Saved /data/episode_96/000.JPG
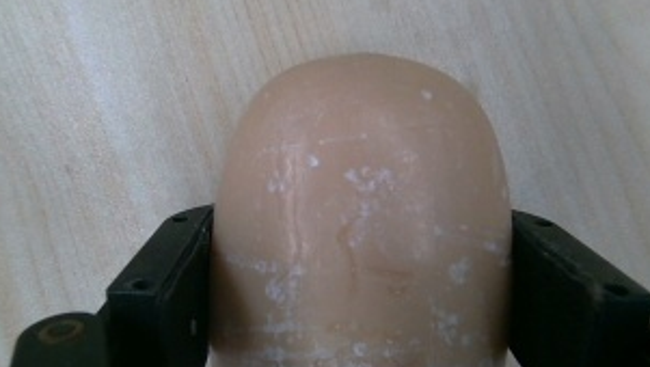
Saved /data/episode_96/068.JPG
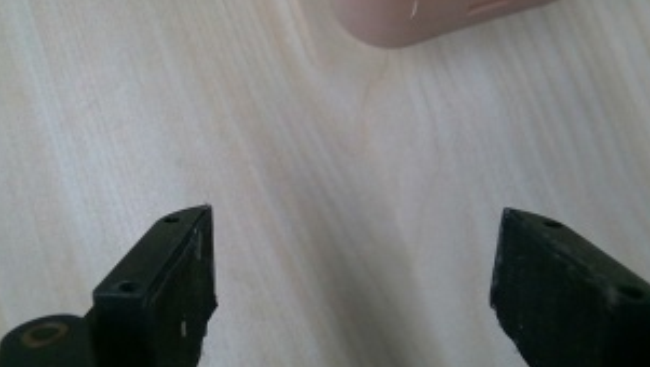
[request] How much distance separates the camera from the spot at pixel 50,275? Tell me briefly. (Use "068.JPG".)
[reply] It's 14.9 cm away.
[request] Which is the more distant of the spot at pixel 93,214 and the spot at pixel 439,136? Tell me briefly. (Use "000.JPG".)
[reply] The spot at pixel 93,214 is the more distant one.
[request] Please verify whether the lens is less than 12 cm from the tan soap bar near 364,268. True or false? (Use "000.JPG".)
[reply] True.
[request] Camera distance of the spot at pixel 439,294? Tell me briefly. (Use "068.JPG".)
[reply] The depth is 14.6 cm.
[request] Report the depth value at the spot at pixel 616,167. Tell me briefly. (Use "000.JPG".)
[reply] It's roughly 11.6 cm from the lens.
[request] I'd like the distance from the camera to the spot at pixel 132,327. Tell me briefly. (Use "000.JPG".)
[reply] 6.2 cm, roughly.
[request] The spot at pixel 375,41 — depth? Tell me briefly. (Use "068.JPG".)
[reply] I'd say 15.4 cm.
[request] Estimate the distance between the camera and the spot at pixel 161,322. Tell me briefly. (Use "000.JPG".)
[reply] Approximately 6.3 cm.
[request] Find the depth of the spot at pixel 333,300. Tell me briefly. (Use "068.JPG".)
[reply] That's 14.7 cm.
